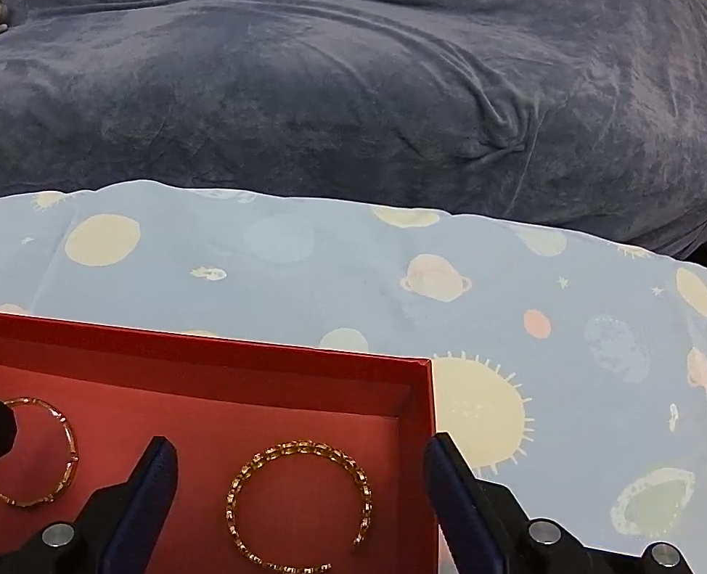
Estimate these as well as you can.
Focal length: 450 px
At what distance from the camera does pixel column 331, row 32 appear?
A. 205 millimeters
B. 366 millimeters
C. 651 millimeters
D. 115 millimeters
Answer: C. 651 millimeters
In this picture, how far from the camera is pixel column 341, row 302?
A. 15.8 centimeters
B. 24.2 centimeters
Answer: B. 24.2 centimeters
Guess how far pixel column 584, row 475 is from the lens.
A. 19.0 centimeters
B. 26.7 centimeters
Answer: A. 19.0 centimeters
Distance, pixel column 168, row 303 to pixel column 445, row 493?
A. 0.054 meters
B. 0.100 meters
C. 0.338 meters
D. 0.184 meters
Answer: D. 0.184 meters
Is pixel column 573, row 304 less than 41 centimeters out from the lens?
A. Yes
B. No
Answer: A. Yes
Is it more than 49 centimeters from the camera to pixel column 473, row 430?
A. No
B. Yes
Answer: A. No
